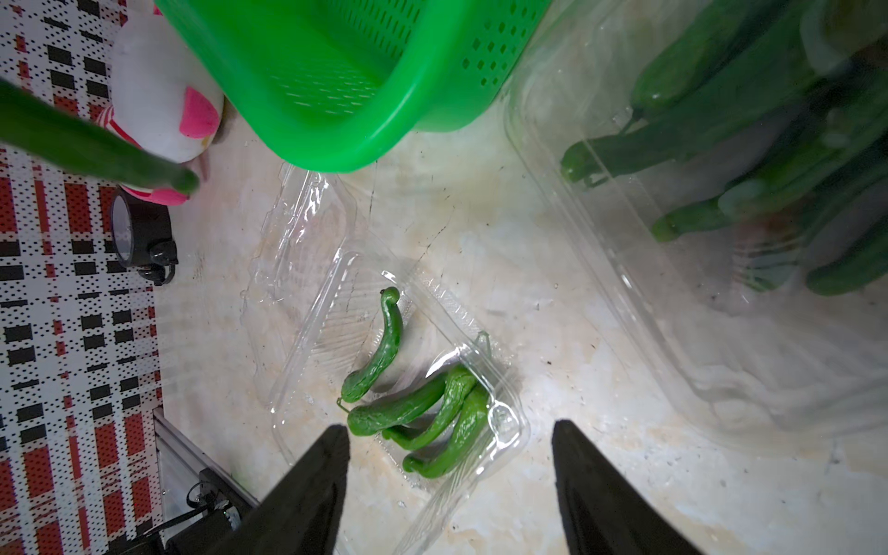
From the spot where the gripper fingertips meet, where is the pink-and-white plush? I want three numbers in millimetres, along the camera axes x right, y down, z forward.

(-255, -188, 186)

